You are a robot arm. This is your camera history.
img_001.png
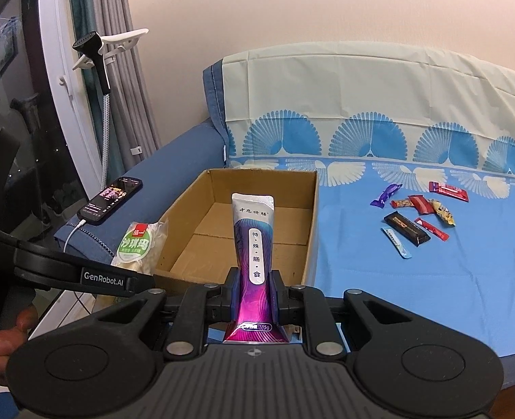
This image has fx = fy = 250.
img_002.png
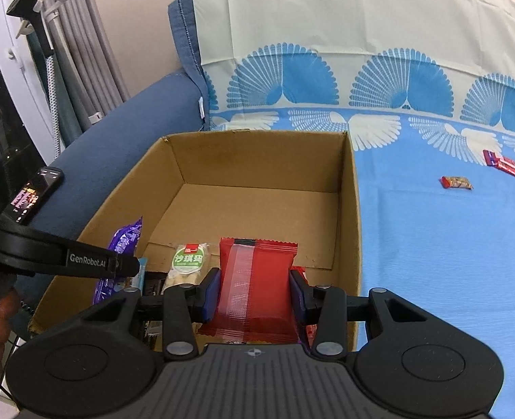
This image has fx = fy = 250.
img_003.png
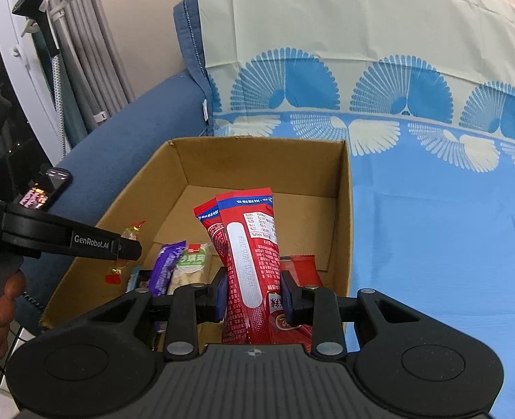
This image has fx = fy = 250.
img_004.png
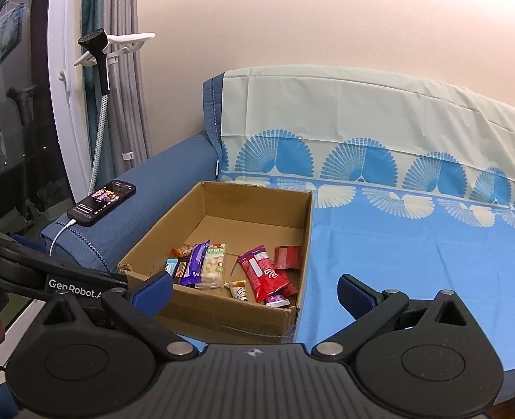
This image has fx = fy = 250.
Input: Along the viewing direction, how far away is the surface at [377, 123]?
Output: 75.6 cm
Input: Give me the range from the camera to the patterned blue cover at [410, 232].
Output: 62.4 cm
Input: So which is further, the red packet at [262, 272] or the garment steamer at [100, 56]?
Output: The garment steamer
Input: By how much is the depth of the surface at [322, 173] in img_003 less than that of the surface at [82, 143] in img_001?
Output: 65.8 cm
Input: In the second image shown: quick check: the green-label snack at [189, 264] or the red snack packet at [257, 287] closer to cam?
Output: The red snack packet
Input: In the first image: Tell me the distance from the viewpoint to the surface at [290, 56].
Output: 73.6 cm
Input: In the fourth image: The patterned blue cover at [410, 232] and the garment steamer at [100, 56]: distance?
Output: 117.0 cm
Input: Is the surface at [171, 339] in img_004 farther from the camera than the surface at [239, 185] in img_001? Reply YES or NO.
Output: NO
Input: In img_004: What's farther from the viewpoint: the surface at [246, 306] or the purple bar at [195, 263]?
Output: The purple bar at [195, 263]
